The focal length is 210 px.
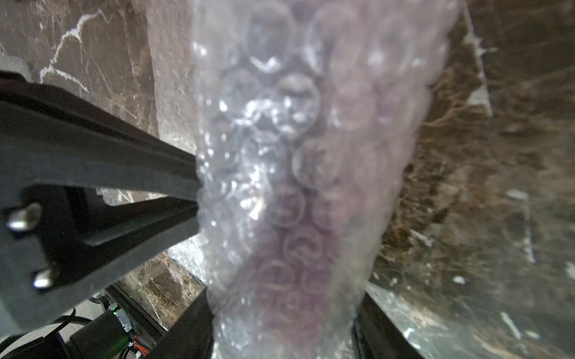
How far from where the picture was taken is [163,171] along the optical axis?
0.074 metres

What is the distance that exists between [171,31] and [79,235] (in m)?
0.114

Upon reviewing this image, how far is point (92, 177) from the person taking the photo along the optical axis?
0.061 metres

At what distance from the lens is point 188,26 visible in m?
0.117

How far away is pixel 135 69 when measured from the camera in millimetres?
153

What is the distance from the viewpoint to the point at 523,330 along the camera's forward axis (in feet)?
0.260

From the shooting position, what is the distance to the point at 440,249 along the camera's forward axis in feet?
0.279

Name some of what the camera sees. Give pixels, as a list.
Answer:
- wrapped bottle (292, 183)

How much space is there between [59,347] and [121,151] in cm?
41.1

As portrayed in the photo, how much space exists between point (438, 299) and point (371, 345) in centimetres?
4.1

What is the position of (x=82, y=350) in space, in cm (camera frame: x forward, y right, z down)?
(29.4, -29.2, 22.7)

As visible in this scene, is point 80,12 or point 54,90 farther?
point 80,12

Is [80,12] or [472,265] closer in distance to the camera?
[472,265]

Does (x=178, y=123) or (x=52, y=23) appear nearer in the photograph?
(x=178, y=123)

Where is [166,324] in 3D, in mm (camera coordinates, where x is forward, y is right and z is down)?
(70, -41, 45)

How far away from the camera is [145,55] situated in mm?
143

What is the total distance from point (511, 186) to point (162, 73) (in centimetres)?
18.6

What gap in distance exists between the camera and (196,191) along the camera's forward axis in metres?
0.083
